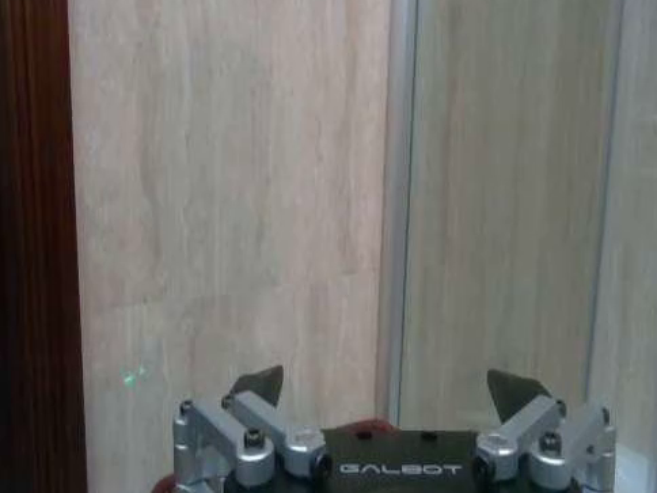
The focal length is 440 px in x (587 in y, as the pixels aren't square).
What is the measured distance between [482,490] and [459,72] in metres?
0.655

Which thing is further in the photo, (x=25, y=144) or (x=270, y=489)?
(x=25, y=144)

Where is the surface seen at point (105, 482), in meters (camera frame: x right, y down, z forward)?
(-0.301, 0.240, 0.628)

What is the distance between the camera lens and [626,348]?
1.683 feet

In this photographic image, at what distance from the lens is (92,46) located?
56.3cm

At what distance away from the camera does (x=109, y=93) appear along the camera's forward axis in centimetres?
57.8

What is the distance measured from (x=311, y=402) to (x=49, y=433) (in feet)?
1.253

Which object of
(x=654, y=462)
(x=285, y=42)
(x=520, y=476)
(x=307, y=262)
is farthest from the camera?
(x=307, y=262)

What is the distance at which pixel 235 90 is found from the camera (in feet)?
2.159

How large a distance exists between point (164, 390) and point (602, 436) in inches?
24.35

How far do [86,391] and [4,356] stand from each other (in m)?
0.131

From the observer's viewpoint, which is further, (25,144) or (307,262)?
(307,262)

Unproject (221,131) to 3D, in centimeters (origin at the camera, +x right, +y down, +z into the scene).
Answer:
(-15.3, -12.6, 65.6)

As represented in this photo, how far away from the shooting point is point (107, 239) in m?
0.596

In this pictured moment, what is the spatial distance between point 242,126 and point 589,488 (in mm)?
603

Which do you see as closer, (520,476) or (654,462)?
(520,476)

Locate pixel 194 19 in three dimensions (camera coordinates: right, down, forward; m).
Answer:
(-0.182, -0.234, 0.619)

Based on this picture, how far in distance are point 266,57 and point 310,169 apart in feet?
0.485

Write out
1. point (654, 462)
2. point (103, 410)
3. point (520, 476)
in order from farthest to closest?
point (103, 410) → point (654, 462) → point (520, 476)

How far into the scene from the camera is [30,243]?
538 mm

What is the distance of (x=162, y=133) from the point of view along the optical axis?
0.614m

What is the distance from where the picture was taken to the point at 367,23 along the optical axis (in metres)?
0.763

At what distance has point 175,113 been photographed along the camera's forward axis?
2.036 feet
